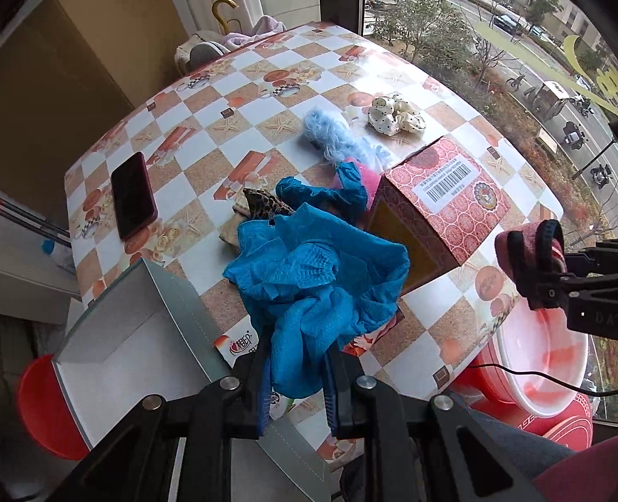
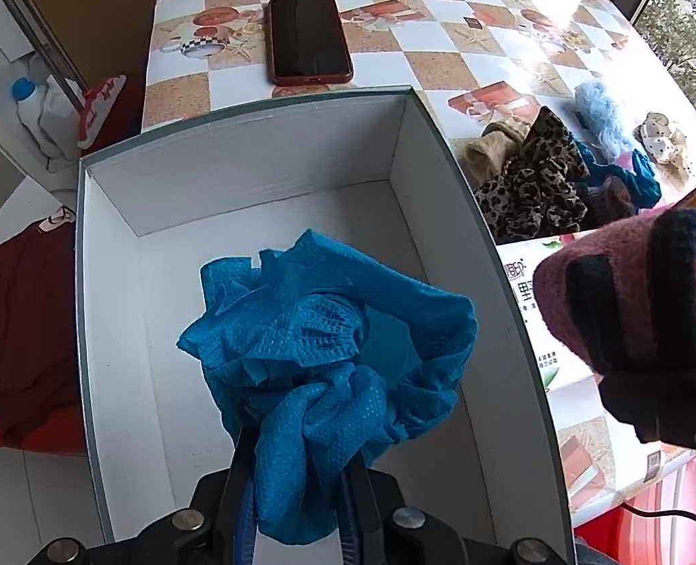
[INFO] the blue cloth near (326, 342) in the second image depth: 10.7 centimeters
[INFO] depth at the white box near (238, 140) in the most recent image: 23.5 centimeters
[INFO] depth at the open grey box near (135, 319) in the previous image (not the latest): 25.7 centimeters
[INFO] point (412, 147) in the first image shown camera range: 34.5 centimeters
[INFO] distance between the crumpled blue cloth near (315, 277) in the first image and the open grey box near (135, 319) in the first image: 27.2 centimeters
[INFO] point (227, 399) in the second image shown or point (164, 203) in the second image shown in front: point (227, 399) in the second image shown
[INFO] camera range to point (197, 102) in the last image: 33.8 centimeters
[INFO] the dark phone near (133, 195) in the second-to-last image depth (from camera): 33.2 centimeters
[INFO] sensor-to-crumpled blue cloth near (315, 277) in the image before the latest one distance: 10.7 centimeters
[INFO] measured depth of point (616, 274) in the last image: 9.4 centimeters
